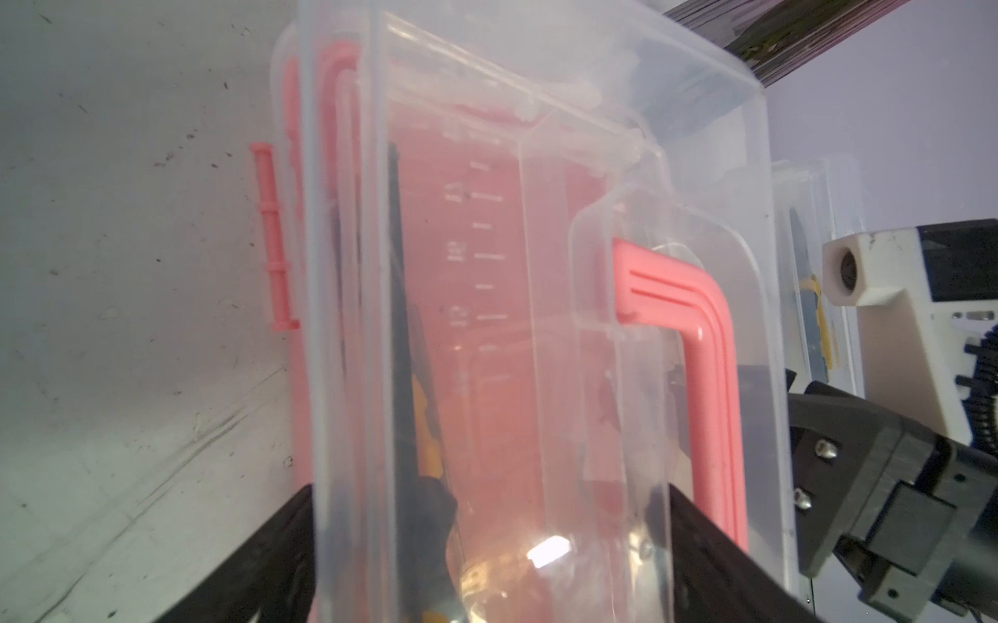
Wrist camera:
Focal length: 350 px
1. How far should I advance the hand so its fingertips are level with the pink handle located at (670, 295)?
It's 22 mm.
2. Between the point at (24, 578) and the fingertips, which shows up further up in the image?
The fingertips are further up in the image.
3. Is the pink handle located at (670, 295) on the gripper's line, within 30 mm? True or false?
False.
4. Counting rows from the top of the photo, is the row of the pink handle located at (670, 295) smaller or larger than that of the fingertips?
The row number is smaller for the pink handle located at (670, 295).
